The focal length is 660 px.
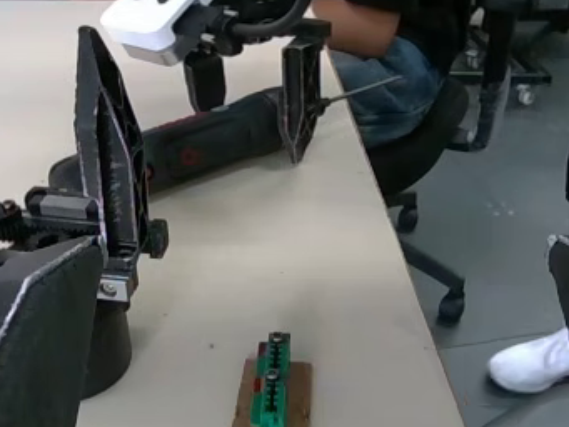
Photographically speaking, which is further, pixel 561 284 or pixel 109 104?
pixel 109 104

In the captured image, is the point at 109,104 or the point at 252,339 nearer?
the point at 109,104

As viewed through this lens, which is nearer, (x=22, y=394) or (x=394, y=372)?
(x=22, y=394)

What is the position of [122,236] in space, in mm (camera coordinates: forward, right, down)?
(224, -55, 8)

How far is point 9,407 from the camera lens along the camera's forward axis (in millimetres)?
67

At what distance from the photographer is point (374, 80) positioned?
0.97 meters

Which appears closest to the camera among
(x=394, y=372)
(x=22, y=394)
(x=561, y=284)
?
(x=22, y=394)

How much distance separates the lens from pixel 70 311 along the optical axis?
0.282 feet

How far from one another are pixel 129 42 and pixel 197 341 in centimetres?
15.9

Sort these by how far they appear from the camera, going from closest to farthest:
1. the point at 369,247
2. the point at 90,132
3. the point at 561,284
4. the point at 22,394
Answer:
the point at 22,394
the point at 561,284
the point at 90,132
the point at 369,247

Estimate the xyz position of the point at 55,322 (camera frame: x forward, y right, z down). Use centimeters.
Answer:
(8.0, -2.8, 1.3)

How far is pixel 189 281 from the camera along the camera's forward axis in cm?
31.7

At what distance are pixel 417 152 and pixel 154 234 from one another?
894 mm

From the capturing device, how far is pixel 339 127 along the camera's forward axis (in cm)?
46.4

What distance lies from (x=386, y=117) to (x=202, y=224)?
70.5 centimetres

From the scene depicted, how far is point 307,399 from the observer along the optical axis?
10.05 inches

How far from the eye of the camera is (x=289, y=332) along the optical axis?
0.948ft

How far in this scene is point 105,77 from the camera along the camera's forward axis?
0.663 ft

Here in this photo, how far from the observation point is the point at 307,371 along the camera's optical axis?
26.7 centimetres

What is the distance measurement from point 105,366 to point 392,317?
12.6 centimetres

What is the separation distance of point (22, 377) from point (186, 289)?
0.24 m

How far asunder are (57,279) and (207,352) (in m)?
0.20

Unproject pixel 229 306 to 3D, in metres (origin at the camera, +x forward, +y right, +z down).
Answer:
(0.303, -0.025, 0.043)
